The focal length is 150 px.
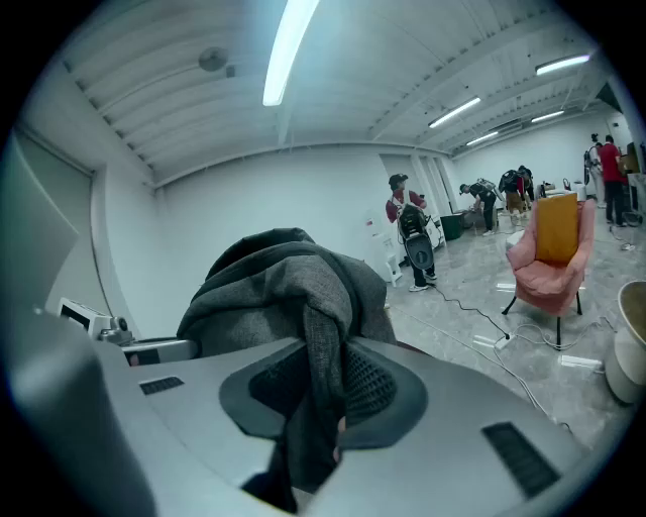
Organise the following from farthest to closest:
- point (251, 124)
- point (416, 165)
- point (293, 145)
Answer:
point (416, 165) > point (293, 145) > point (251, 124)

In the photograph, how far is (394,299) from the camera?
2215mm

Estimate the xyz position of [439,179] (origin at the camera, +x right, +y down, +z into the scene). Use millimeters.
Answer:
(4293, -3000, 4518)

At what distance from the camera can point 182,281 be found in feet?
5.535

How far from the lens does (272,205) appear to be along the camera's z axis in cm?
224.4

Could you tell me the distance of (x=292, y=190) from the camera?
7.800 ft

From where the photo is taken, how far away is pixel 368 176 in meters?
3.059

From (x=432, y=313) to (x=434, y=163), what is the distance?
602.9cm

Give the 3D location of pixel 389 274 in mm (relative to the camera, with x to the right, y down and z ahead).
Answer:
(1195, 269, 2689)

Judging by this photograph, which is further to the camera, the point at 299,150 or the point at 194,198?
the point at 299,150

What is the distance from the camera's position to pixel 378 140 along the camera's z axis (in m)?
3.057

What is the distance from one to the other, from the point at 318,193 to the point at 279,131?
1192 millimetres

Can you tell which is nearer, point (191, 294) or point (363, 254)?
point (191, 294)

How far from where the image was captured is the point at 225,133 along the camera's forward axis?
1532 millimetres

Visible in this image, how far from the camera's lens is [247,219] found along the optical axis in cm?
209.8

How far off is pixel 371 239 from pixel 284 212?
64.54 inches

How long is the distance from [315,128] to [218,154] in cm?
172.5
